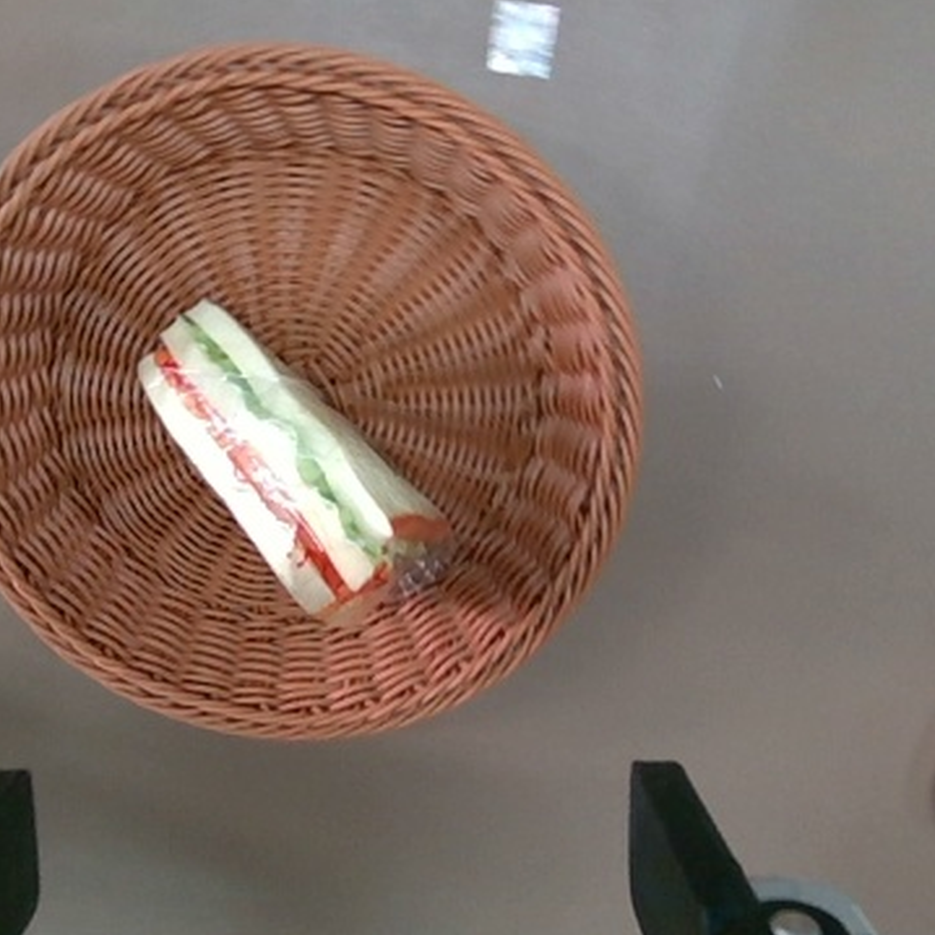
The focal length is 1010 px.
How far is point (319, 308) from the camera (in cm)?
44.5
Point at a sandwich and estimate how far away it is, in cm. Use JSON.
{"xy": [350, 537], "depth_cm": 36.2}
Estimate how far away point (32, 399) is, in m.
0.452
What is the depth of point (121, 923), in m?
0.540
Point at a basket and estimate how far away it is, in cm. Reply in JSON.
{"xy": [378, 227], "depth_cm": 43.8}
